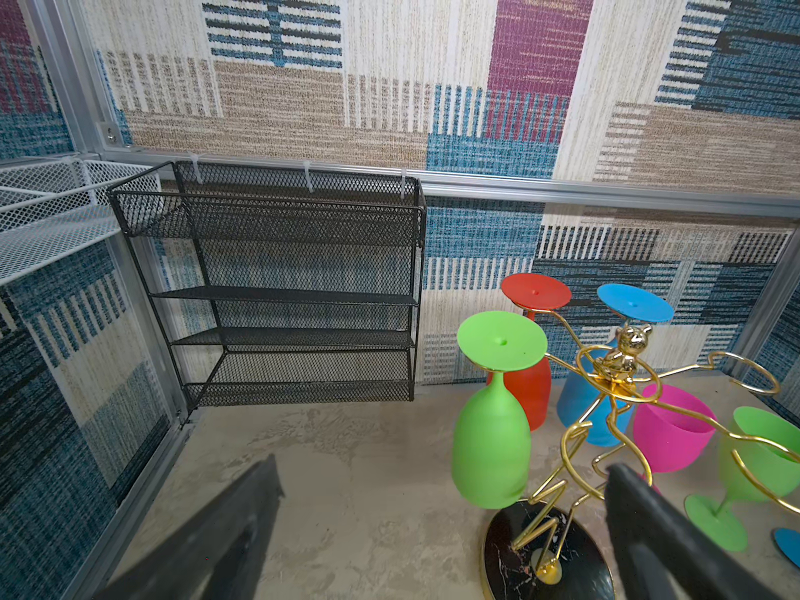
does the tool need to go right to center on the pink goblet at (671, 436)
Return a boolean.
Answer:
true
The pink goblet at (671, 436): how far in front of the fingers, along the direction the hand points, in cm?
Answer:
Approximately 23 centimeters.
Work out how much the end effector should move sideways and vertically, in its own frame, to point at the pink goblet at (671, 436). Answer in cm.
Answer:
Right: 29 centimeters, down: 25 centimeters.
